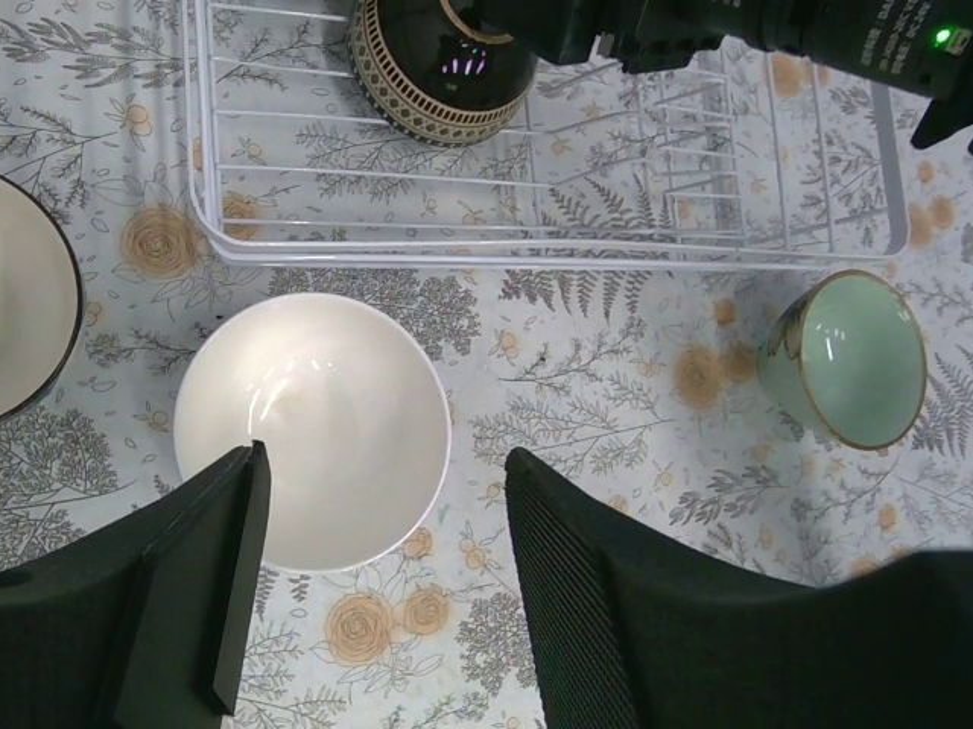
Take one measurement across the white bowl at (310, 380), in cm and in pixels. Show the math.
Real size ≈ 11.9 cm
Edges: (221, 327), (414, 527)
Size in the image = √((414 − 221)² + (527 − 327)²) = 278 px
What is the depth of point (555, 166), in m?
0.44
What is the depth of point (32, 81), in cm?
33.5
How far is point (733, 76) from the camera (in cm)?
50.1
